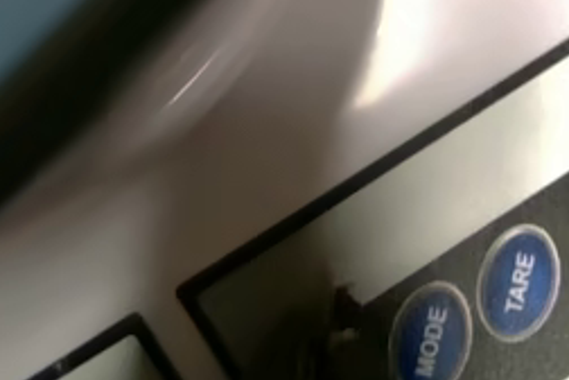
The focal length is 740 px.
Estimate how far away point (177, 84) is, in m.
0.10
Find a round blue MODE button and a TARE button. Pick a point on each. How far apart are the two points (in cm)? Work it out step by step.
Round blue MODE button: at (432, 320), depth ≈ 9.8 cm
TARE button: at (518, 286), depth ≈ 9.9 cm
Difference across the image ≈ 1.2 cm
Depth difference = 9.9 - 9.8 = 0.1 cm
Distance = √(difference across the image² + depth difference²) = √(1.2² + 0.1²) = 1.2 cm
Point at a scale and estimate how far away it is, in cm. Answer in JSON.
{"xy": [439, 154], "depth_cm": 9.8}
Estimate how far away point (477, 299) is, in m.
0.10
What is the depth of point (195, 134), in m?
0.10
